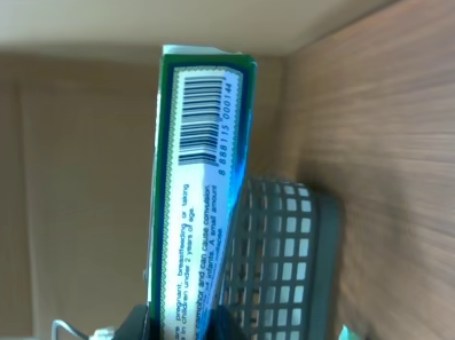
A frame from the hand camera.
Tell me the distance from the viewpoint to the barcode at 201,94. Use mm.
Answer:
Maybe 80mm.
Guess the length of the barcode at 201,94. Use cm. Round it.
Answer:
It comes to about 2cm.
